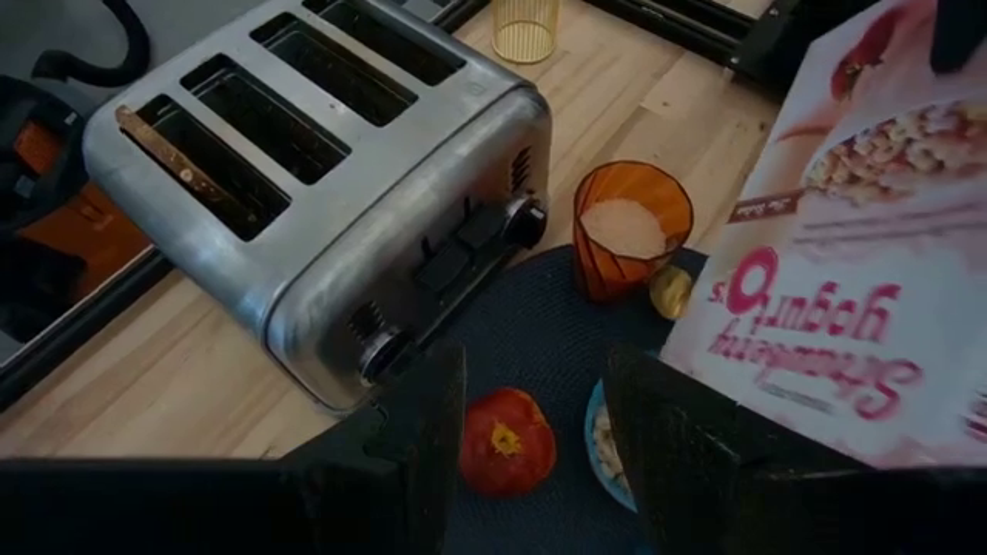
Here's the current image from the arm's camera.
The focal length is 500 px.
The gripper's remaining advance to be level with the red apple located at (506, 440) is 18.2 centimeters.
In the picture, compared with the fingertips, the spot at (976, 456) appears lower.
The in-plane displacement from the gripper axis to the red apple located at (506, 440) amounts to 0.4 centimeters to the left and 15.9 centimeters down.
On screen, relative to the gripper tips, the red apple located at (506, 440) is lower.
